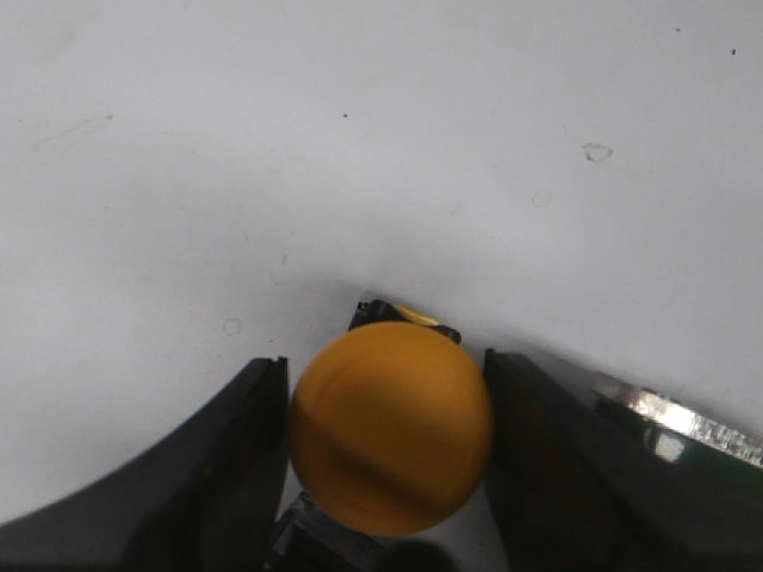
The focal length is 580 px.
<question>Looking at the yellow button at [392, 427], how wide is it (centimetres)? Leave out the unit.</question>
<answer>3.8</answer>
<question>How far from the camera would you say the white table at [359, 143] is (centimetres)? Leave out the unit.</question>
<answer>18.4</answer>
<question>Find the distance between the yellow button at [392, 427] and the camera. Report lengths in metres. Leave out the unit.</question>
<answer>0.106</answer>
